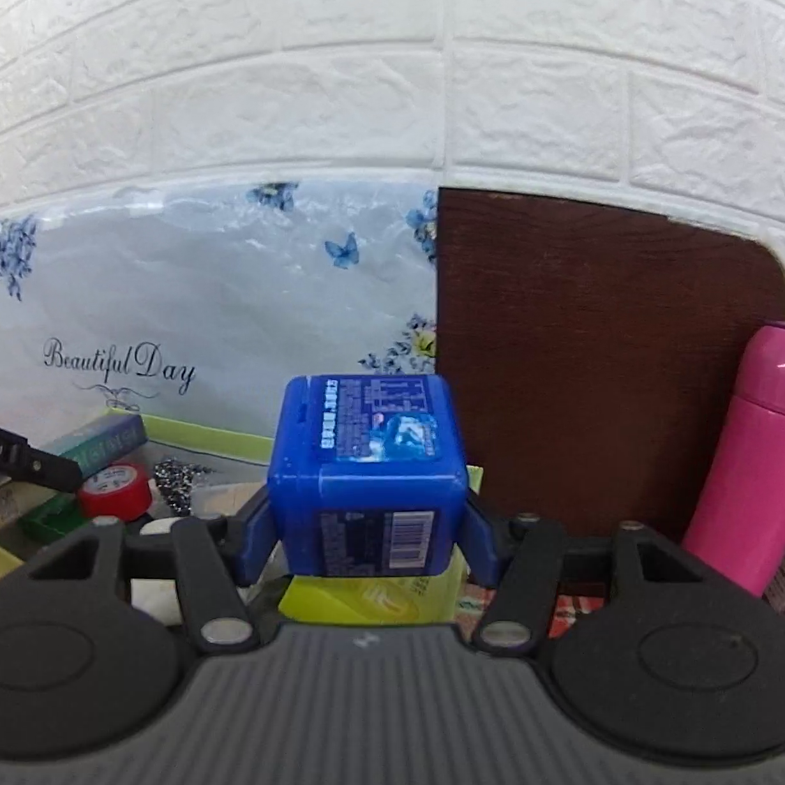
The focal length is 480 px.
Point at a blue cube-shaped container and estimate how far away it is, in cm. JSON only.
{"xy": [369, 468], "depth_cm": 11.4}
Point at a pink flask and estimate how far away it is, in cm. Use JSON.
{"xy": [770, 454], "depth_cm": 16.4}
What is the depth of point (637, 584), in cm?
6.4
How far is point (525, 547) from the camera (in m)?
0.084
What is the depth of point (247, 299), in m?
0.273
